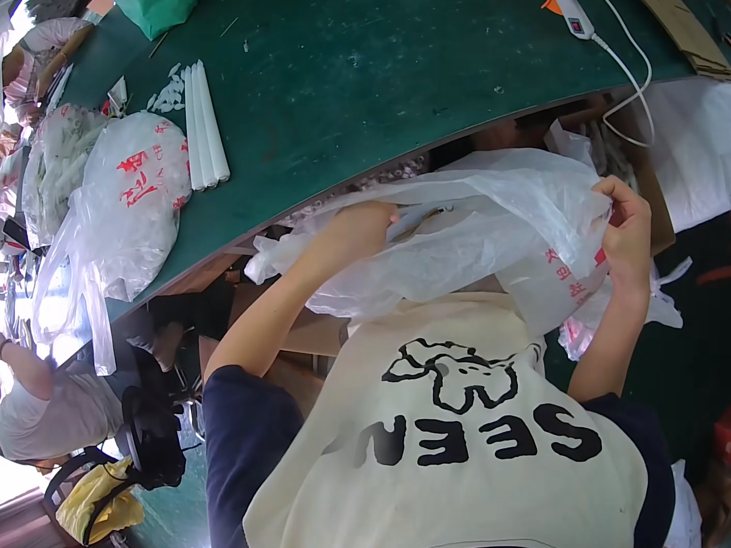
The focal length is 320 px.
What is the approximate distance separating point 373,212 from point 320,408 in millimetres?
219

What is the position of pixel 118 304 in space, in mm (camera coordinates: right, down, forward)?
(-415, 46, 413)

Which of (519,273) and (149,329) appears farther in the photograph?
(149,329)

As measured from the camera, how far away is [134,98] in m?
0.425

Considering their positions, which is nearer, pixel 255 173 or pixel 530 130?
pixel 255 173

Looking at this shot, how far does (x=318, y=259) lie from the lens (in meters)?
0.318

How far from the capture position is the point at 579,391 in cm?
30.7

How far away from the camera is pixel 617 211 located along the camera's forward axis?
8.76 inches

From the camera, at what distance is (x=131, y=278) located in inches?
14.49

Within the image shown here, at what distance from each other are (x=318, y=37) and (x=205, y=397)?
0.464 meters

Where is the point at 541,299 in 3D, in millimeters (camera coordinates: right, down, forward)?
(209, 27, 334)

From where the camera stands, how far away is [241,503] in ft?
0.538

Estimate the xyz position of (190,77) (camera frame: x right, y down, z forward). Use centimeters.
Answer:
(-27.5, -32.3, 38.2)

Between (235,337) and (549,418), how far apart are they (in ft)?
0.990

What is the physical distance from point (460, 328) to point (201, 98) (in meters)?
0.504

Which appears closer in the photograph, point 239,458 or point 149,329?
point 239,458

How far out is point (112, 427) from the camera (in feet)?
2.101

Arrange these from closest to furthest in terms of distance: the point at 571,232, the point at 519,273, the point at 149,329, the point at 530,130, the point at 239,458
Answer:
the point at 571,232
the point at 239,458
the point at 519,273
the point at 530,130
the point at 149,329

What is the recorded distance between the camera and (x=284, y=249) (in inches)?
13.10

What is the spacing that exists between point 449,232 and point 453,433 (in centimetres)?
19.1

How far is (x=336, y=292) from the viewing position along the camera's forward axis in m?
0.375

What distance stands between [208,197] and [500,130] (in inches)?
28.73

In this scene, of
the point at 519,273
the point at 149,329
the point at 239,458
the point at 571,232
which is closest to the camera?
the point at 571,232
